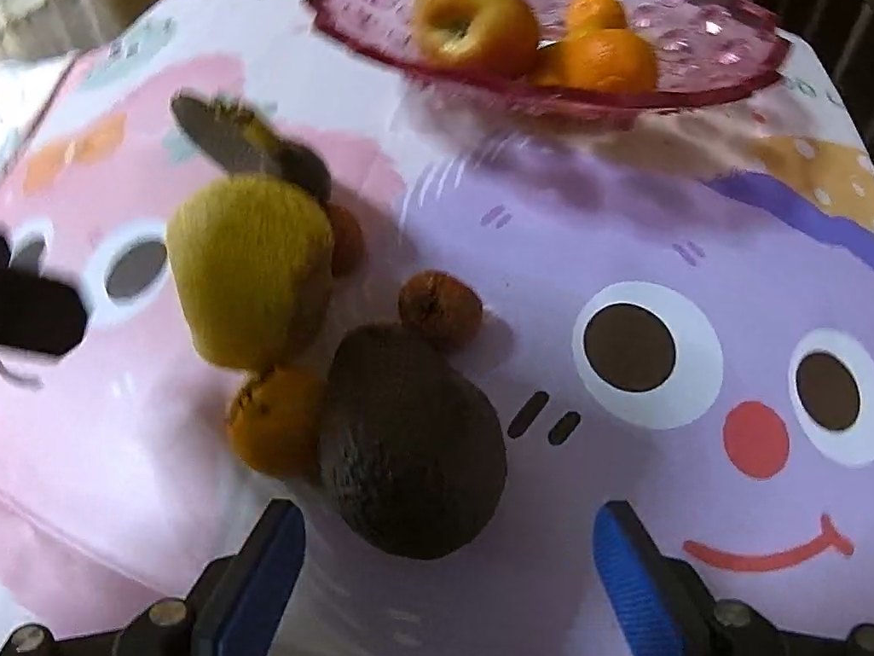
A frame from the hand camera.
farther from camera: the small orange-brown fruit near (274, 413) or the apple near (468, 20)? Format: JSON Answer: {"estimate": "apple"}
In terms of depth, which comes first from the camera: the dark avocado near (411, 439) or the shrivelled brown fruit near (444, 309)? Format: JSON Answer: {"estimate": "dark avocado"}
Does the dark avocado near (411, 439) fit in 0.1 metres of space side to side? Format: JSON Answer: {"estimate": true}
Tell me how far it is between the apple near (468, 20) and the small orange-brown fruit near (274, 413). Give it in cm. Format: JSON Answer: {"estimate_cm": 19.8}
